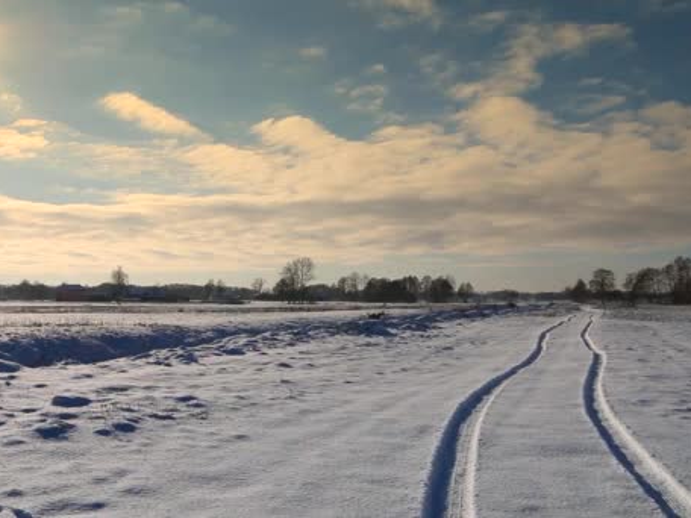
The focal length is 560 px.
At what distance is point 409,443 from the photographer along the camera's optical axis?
314 inches

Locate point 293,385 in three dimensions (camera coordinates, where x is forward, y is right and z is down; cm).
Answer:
(1334, -125, 302)

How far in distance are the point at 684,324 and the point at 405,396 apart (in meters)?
41.6

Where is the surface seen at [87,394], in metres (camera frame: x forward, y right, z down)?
(11.17, -5.27, 2.77)

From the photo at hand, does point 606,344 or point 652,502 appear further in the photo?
point 606,344

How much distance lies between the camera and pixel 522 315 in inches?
2417

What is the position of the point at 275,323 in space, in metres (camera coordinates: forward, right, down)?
(34.39, -4.35, 3.98)

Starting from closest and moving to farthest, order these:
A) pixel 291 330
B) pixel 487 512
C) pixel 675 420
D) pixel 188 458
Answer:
pixel 487 512
pixel 188 458
pixel 675 420
pixel 291 330

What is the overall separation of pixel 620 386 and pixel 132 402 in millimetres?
10742

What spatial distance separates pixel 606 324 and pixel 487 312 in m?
20.2

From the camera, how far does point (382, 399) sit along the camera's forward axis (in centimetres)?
1174

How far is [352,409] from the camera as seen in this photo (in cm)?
1054

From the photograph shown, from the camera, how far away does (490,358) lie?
19.8 meters

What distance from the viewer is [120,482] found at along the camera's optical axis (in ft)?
20.4

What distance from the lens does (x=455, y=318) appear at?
49944 mm

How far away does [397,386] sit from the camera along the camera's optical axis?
44.3 feet

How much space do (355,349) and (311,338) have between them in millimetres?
4799

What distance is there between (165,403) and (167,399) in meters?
0.46

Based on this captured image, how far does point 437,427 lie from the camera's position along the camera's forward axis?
883 cm

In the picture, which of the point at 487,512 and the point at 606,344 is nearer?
the point at 487,512

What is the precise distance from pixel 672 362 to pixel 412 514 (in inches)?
642

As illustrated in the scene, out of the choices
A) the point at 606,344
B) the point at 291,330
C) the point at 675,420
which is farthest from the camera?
the point at 291,330

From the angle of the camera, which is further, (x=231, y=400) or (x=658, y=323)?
(x=658, y=323)
